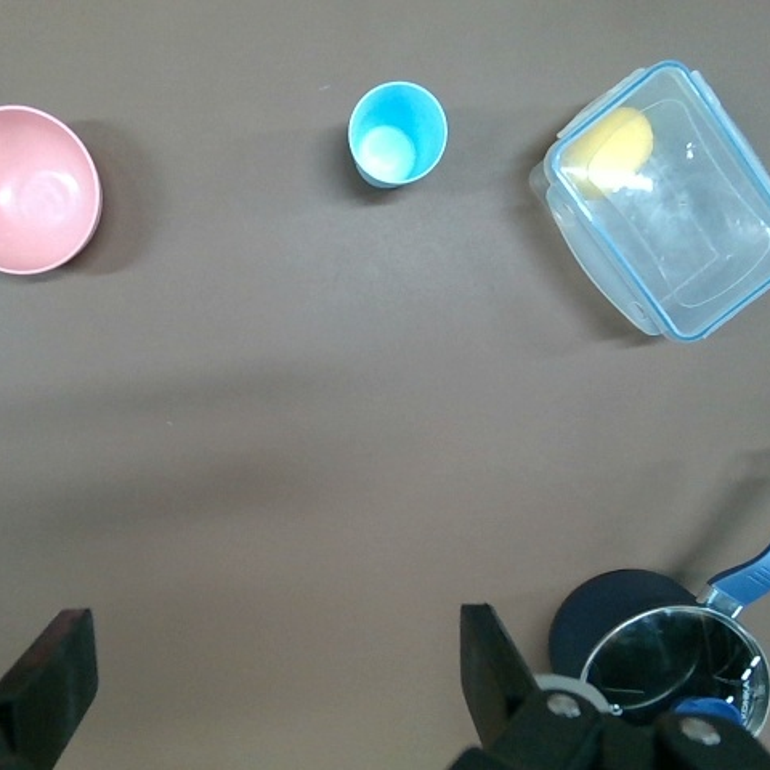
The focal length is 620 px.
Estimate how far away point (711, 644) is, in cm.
56.8
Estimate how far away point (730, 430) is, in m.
0.60
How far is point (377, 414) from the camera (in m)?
0.59
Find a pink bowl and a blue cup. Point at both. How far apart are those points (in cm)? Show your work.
Pink bowl: at (20, 196), depth ≈ 54.6 cm
Blue cup: at (398, 124), depth ≈ 54.4 cm
Difference in the image plane ≈ 34.0 cm
Depth difference = 54.6 − 54.4 = 0.2 cm
Straight-line distance = √(difference in the image plane² + depth difference²) = √(34.0² + 0.2²) = 34.0 cm
